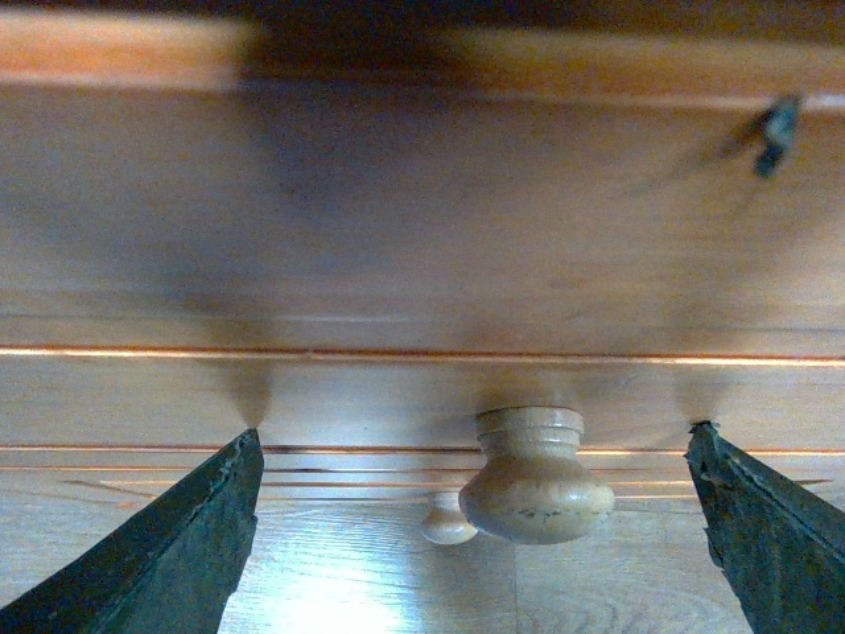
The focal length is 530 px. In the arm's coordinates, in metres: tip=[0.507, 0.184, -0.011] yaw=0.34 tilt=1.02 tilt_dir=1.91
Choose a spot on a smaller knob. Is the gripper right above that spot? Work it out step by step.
Smaller knob: at (448, 527)
Where the gripper would land: (464, 441)
Offset right in the picture ≈ 0.005 m (measured in the arm's xy plane; from this camera angle, the point appears left of the landing spot)
Offset up in the picture ≈ 0.001 m
Picture right, in the arm's axes = (cos(yaw), sin(yaw)) = (cos(0.34), sin(0.34)) = (0.943, 0.333)
Picture up, in the arm's axes = (-sin(yaw), cos(yaw)) = (-0.333, 0.943)
Move = offset right * picture right + offset up * picture up = 0.005 * (0.943, 0.333) + 0.001 * (-0.333, 0.943) = (0.004, 0.003) m
Goal = tip + move = (0.507, 0.184) + (0.004, 0.003) = (0.511, 0.187) m
Distance to move = sqrt(0.004^2 + 0.003^2) = 0.005 m
Lined up (within 0.02 m)? 0.005 < 0.02, so yes
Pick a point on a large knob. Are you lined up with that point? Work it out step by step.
Large knob: at (535, 477)
Where the gripper would land: (464, 441)
Offset right in the picture ≈ 0.009 m
Offset up in the picture ≈ -0.010 m
Picture right, in the arm's axes = (cos(yaw), sin(yaw)) = (cos(0.34), sin(0.34)) = (0.943, 0.333)
Picture up, in the arm's axes = (-sin(yaw), cos(yaw)) = (-0.333, 0.943)
Move = offset right * picture right + offset up * picture up = 0.009 * (0.943, 0.333) + (-0.010) * (-0.333, 0.943) = (0.012, -0.006) m
Goal = tip + move = (0.507, 0.184) + (0.012, -0.006) = (0.519, 0.178) m
Distance to move = sqrt(0.012^2 + (-0.006)^2) = 0.013 m
Lined up (within 0.02 m)? 0.013 < 0.02, so yes
